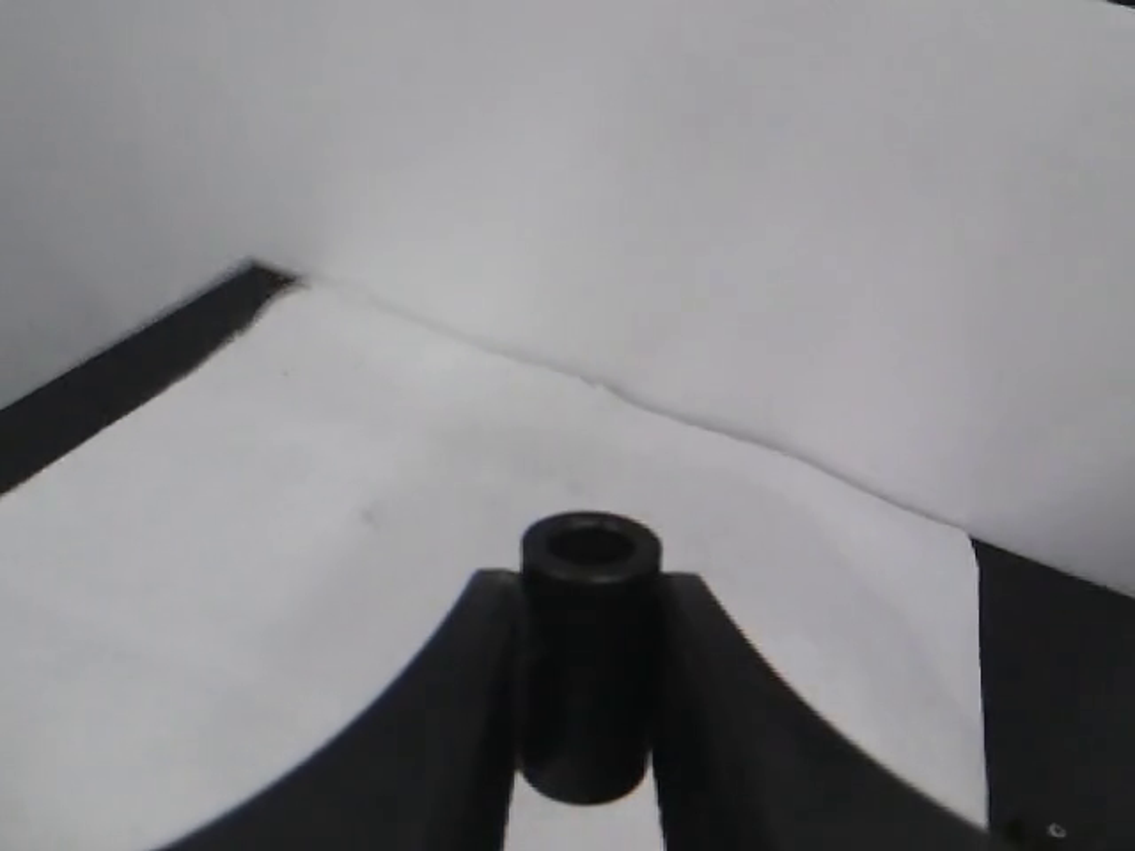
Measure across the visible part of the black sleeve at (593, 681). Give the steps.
Physical span ≈ 3.6 cm
Edge pixels: (593, 513), (593, 804)
Span in pixels = 804 − 513 = 291 px
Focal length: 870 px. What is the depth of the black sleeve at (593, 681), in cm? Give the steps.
Distance = focal length × physical span ÷ span in pixels = 870 × 3.6 ÷ 291 = 10.8 cm
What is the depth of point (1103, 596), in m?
0.659
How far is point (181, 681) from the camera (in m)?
0.440
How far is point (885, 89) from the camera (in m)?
0.512
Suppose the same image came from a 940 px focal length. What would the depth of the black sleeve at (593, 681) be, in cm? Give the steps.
Distance = focal length × physical span ÷ span in pixels = 940 × 3.6 ÷ 291 = 11.6 cm
